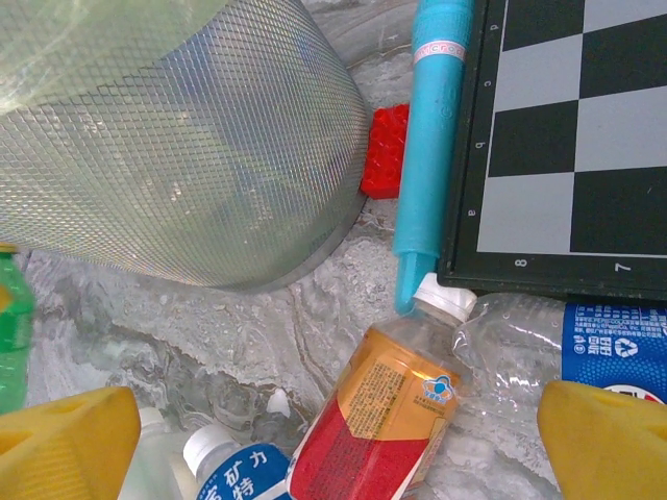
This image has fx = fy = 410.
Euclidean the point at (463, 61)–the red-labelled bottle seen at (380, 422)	22 cm
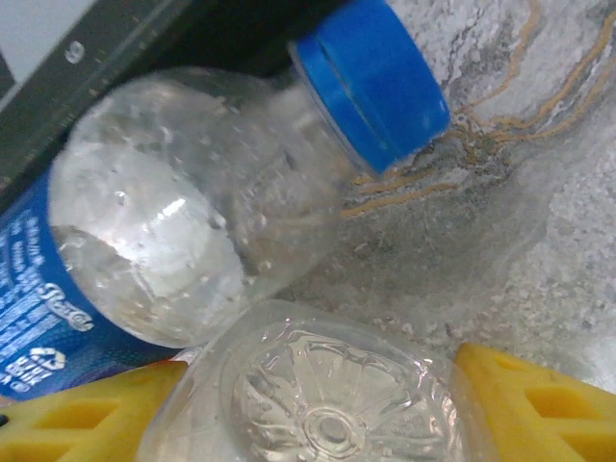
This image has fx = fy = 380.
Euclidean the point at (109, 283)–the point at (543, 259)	10 cm
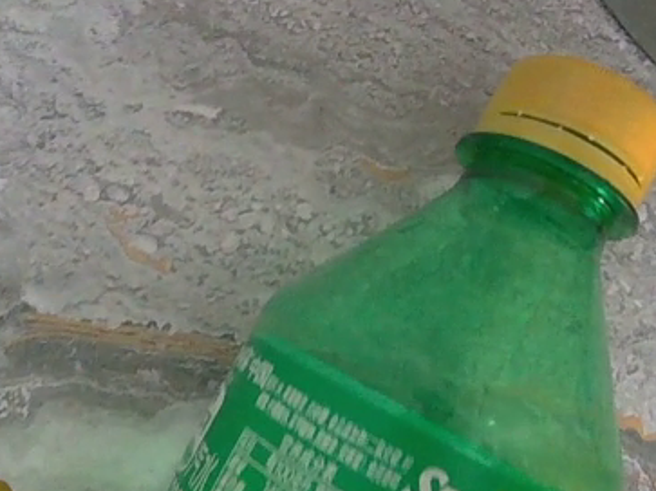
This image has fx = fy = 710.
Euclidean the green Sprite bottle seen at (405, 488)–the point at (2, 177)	10 cm
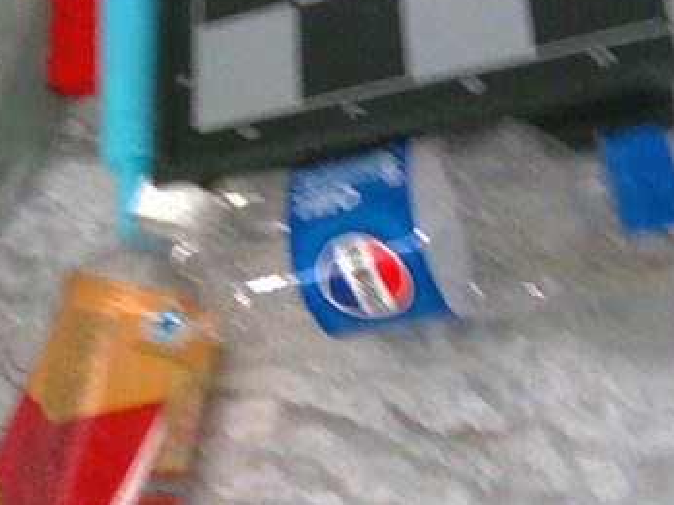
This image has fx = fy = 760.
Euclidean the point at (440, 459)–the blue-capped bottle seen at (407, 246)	8 cm
